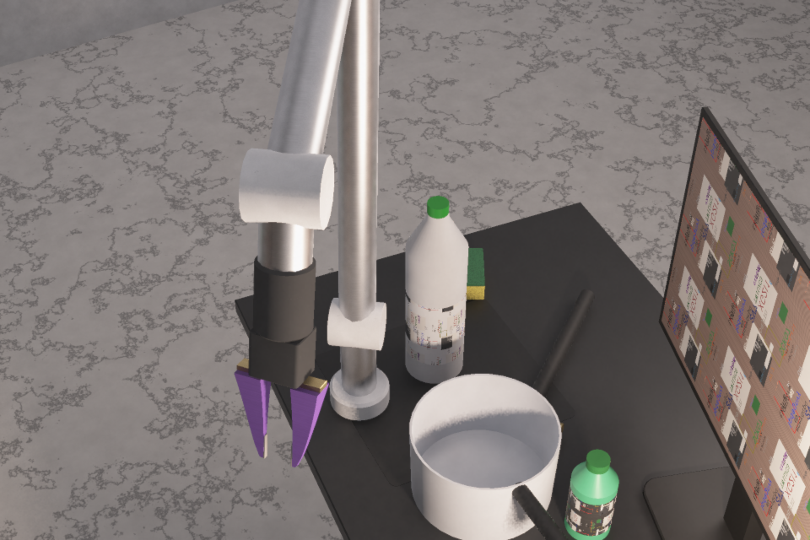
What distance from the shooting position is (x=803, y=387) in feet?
4.217

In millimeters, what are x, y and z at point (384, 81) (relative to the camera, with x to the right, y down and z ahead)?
(-66, -602, 3786)

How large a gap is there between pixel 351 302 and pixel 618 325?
1.617 feet

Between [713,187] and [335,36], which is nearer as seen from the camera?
[335,36]

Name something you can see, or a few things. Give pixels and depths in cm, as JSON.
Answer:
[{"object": "bottle", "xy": [435, 295], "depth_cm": 165.9}]

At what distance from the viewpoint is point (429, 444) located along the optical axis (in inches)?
65.99

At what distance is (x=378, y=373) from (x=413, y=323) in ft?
0.313

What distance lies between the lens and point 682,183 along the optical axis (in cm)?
339.2

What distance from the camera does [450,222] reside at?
1.621 m

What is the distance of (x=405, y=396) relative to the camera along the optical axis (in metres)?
1.758

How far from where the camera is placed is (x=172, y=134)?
140.46 inches

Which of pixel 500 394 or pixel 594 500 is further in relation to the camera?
pixel 500 394

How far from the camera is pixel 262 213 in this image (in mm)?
1041

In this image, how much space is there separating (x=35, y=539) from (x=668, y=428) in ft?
4.680

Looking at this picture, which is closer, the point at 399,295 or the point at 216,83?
the point at 399,295

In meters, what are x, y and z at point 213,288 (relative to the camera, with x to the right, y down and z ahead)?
(-0.493, 0.047, 3.061)

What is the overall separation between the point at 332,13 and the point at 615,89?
8.991 ft

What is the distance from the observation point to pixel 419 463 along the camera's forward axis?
5.029 feet
